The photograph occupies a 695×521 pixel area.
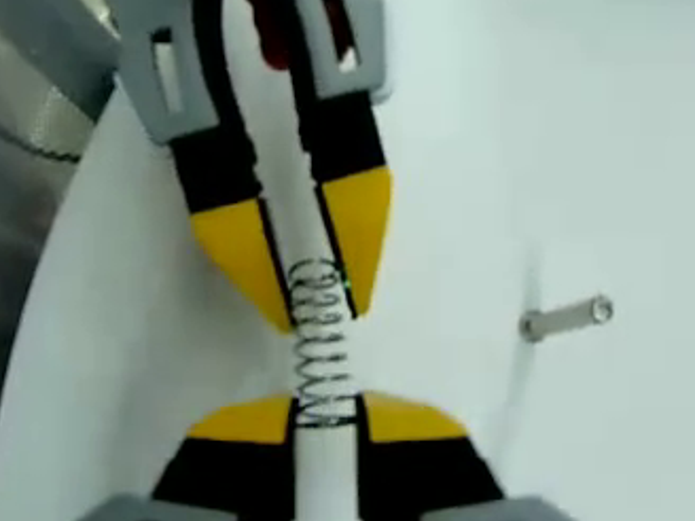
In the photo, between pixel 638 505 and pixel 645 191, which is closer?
pixel 638 505

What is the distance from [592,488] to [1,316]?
1.163ft

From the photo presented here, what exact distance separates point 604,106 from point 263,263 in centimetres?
26.0

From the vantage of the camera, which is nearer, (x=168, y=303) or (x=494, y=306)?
(x=168, y=303)

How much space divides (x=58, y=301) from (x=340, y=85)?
0.169m

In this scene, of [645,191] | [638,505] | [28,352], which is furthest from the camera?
[645,191]

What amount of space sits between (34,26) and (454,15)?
25.7 centimetres

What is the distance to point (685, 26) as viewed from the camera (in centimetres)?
31.1

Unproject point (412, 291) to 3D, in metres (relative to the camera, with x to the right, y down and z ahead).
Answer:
(0.030, 0.015, 0.209)

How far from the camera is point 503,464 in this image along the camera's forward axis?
194mm

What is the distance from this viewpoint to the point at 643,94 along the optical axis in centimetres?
26.9

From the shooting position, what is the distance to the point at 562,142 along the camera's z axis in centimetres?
24.4

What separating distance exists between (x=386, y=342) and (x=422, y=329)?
0.018 meters

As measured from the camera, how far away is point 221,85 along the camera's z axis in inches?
4.75

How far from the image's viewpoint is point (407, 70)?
0.240 m

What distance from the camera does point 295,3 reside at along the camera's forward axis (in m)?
0.110

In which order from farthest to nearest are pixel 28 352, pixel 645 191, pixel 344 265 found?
1. pixel 645 191
2. pixel 28 352
3. pixel 344 265

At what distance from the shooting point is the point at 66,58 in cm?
18.9

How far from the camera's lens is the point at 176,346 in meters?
0.188

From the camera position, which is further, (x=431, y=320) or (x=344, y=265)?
(x=431, y=320)

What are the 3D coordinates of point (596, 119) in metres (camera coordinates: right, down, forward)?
(0.167, -0.087, 0.253)

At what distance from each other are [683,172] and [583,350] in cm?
16.6

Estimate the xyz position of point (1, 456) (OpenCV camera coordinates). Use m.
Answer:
(-0.169, 0.109, 0.159)
